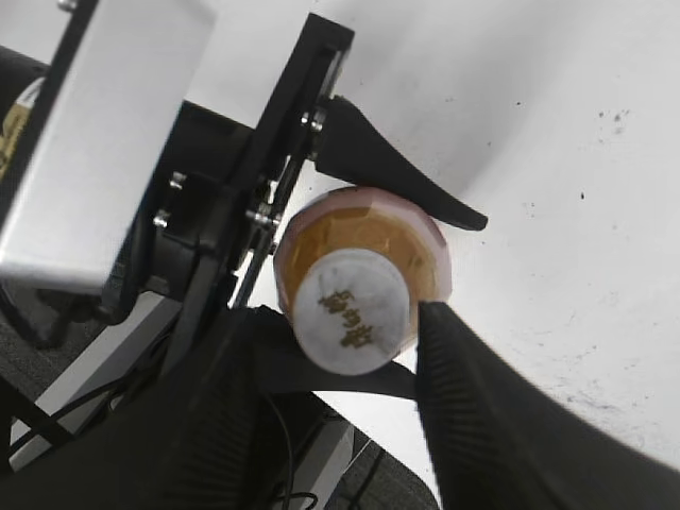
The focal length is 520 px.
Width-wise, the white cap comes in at 2.8 cm.
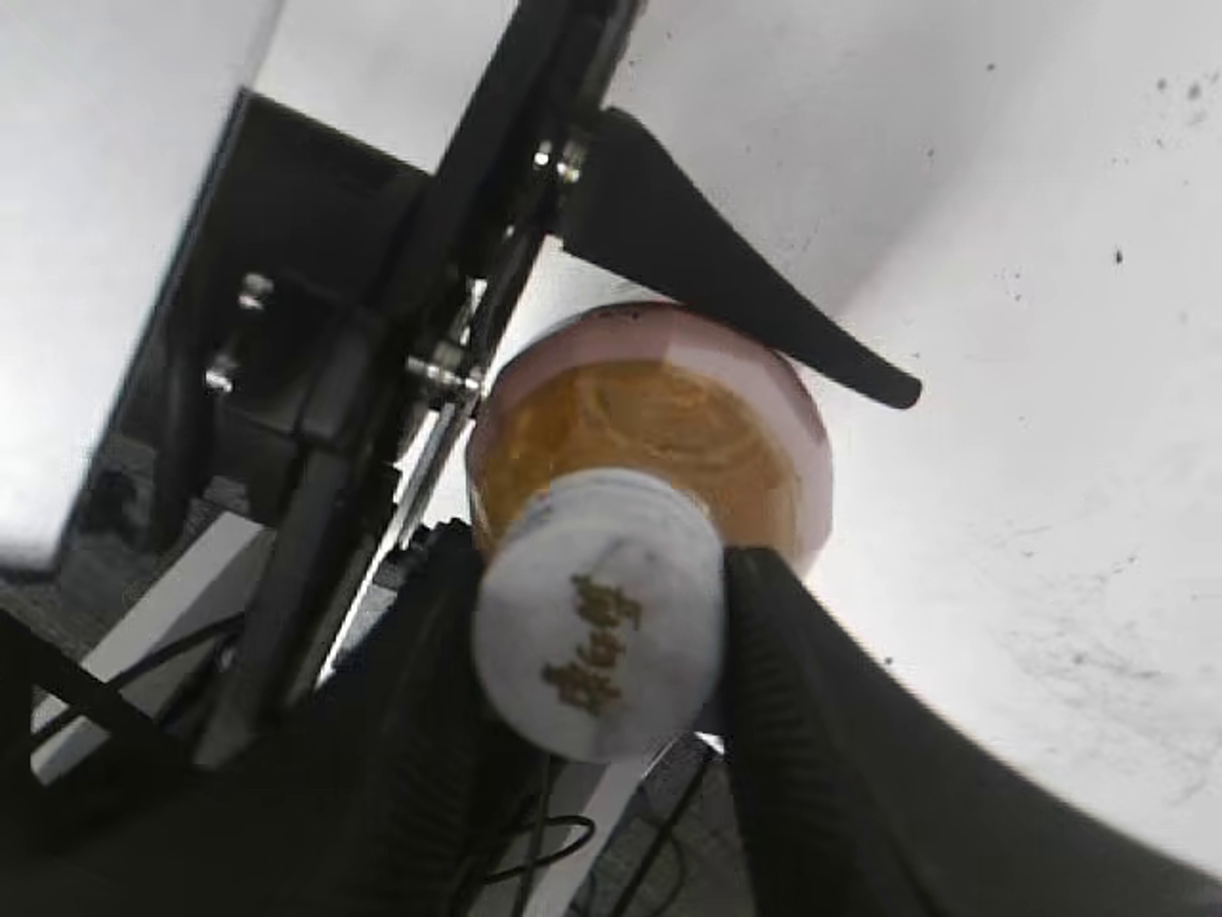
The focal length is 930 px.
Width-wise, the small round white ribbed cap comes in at 2.7 cm.
